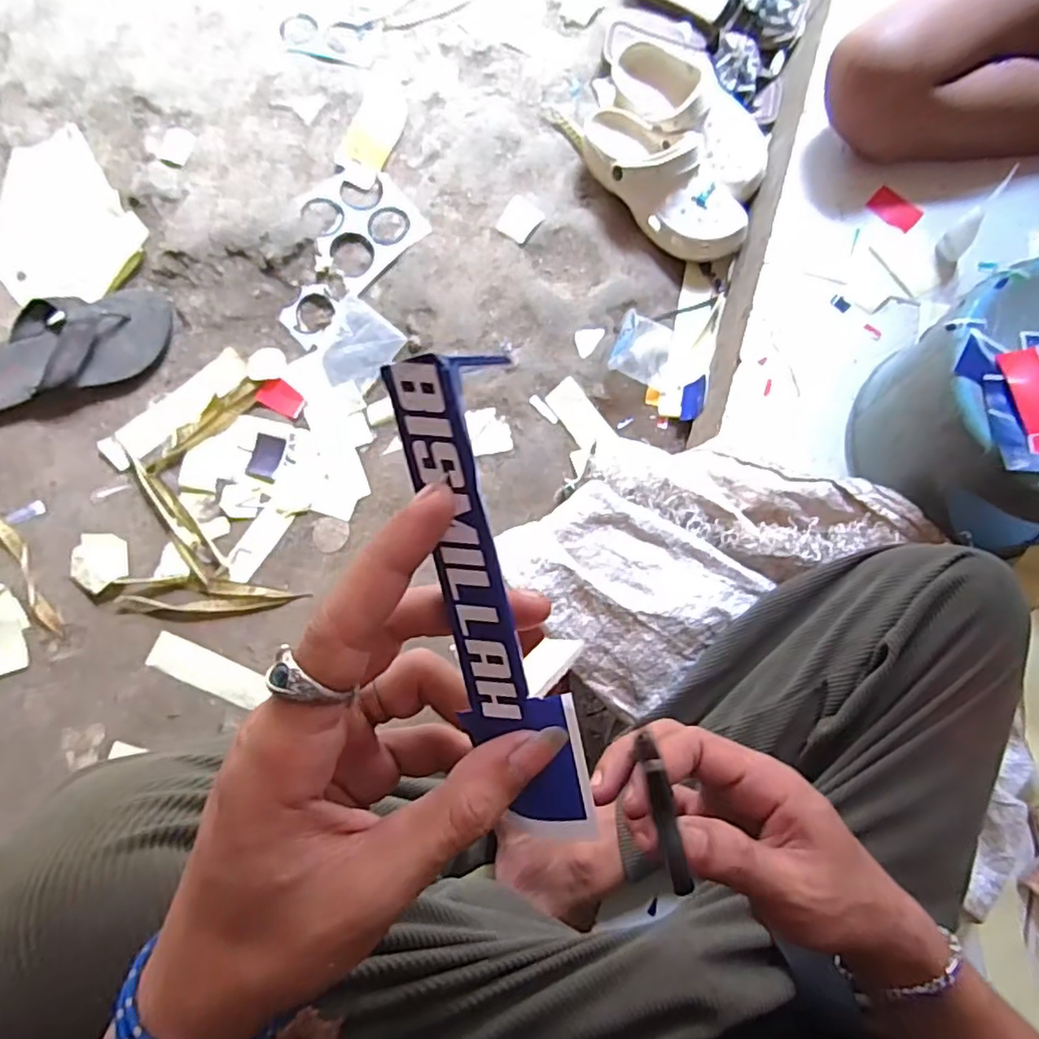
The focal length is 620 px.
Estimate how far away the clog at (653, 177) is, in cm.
78.9
